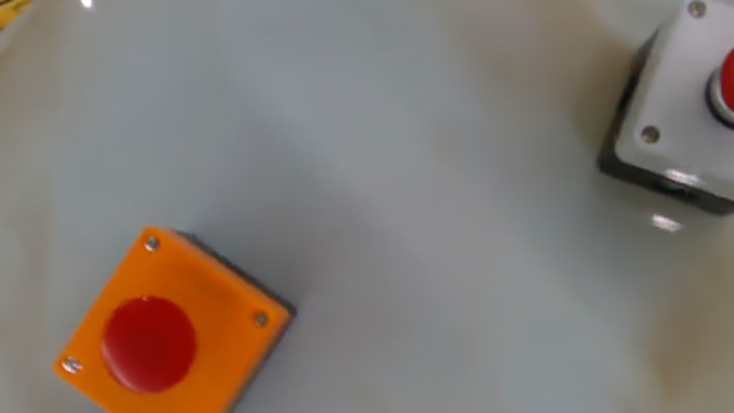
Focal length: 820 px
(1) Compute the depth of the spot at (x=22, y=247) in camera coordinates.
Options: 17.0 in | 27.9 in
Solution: 17.0 in
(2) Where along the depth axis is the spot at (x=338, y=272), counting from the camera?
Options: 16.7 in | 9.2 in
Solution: 16.7 in
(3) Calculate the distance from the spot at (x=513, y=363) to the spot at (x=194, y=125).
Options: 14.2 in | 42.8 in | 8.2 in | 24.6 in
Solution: 8.2 in
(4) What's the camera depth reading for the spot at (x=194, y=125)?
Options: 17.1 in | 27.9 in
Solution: 17.1 in
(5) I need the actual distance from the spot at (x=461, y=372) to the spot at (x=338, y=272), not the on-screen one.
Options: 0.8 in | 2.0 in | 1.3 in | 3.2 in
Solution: 3.2 in
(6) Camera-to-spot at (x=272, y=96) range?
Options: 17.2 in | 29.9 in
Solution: 17.2 in
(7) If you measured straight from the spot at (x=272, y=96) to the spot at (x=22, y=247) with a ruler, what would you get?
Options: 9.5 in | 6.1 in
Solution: 6.1 in
